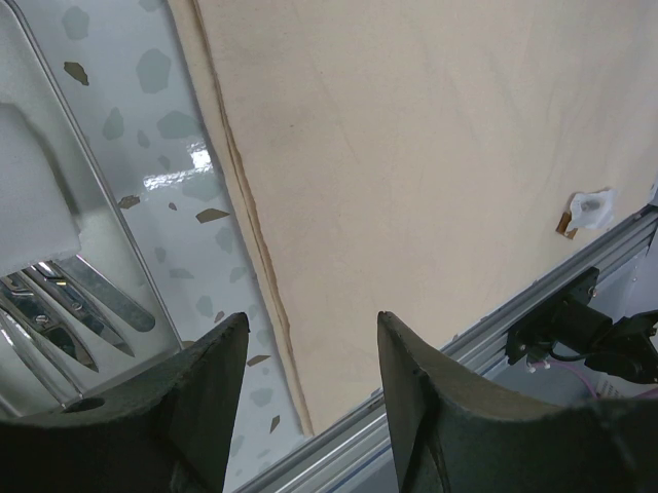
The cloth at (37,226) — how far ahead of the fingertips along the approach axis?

~3.8 cm

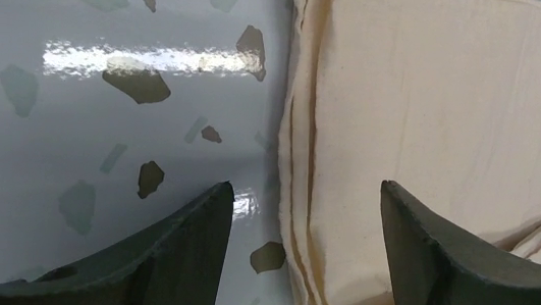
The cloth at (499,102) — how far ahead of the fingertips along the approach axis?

~10.9 cm

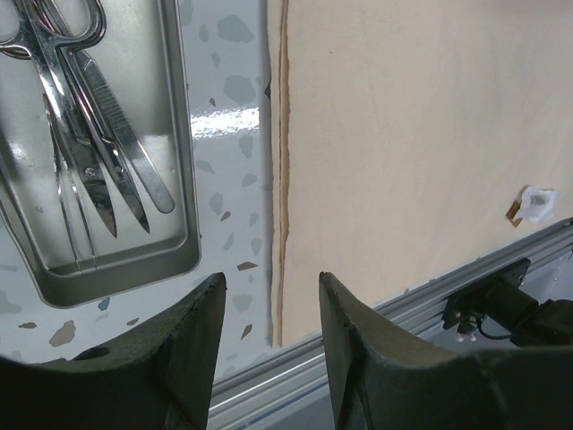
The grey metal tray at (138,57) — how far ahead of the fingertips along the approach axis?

~9.8 cm

